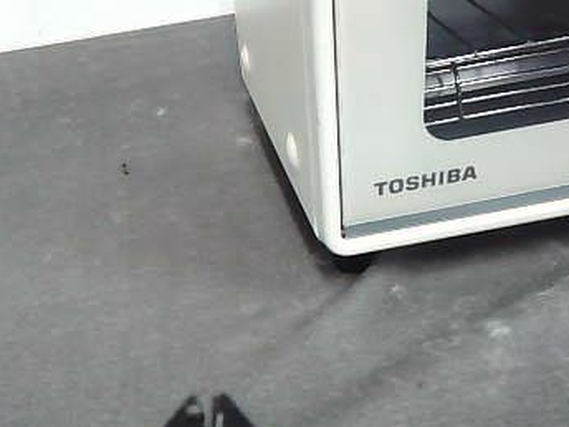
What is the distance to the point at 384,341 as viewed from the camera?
30.9 centimetres

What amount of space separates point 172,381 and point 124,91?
31.8cm

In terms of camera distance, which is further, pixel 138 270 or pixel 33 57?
pixel 33 57

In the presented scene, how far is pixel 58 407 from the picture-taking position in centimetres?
28.7

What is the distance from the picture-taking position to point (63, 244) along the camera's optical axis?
0.389 meters

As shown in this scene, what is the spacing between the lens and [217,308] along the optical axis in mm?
334

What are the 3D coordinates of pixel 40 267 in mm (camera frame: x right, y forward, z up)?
(-124, 372, -27)

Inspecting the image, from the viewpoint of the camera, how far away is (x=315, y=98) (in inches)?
11.25

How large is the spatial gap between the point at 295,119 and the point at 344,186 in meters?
0.041

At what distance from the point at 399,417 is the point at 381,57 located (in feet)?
0.426

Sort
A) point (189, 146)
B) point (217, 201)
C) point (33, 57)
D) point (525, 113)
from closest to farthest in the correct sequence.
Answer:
point (525, 113) → point (217, 201) → point (189, 146) → point (33, 57)

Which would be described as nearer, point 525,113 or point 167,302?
point 525,113

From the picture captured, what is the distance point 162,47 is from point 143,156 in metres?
0.198

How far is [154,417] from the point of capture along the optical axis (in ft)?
0.919

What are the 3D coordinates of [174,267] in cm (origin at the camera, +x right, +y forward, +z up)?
(-5.4, 36.5, -2.6)

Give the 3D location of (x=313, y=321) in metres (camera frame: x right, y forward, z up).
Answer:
(0.012, 0.323, -0.047)

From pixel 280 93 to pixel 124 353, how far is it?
139 mm

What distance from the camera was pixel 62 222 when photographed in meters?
0.407

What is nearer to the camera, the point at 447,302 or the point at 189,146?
the point at 447,302

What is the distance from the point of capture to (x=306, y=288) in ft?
1.125

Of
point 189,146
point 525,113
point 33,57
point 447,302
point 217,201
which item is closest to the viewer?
point 525,113

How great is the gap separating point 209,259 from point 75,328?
0.075 m

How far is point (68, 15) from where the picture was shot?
0.653m
